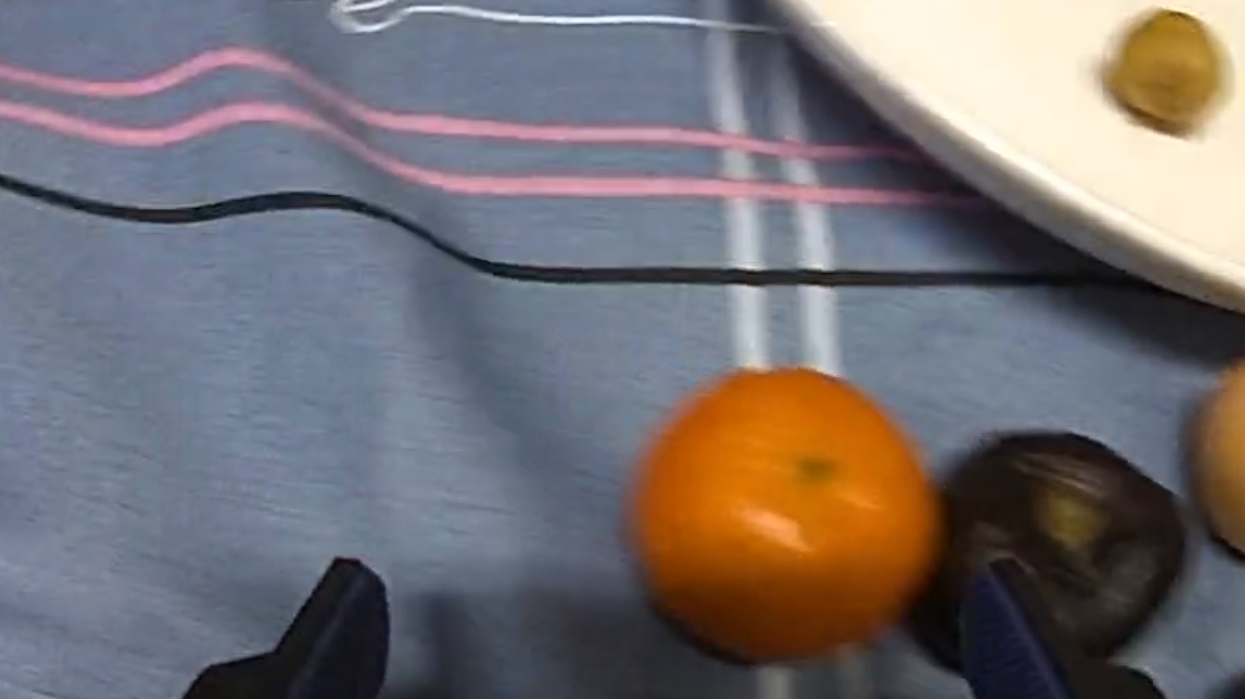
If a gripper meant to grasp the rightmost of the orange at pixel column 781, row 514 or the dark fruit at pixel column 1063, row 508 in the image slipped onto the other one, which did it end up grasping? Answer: the orange
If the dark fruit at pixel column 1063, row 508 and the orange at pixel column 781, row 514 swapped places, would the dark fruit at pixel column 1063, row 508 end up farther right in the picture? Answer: no
